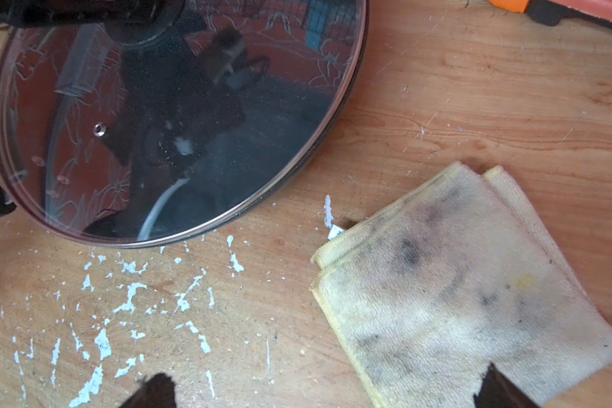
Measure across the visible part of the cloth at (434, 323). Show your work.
True span ≈ 16.5 cm
Opposite edges: (356, 372), (557, 247)
Span in the image = √((557 − 356)² + (372 − 247)²) = 237 px
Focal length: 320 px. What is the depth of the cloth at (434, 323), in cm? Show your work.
Depth = focal length × true span / span in the image = 320 × 16.5 / 237 = 22.3 cm
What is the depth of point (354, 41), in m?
0.23
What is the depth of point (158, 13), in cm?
25.2
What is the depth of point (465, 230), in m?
0.24
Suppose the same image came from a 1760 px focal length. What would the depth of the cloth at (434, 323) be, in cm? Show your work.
Depth = focal length × true span / span in the image = 1760 × 16.5 / 237 = 122.5 cm
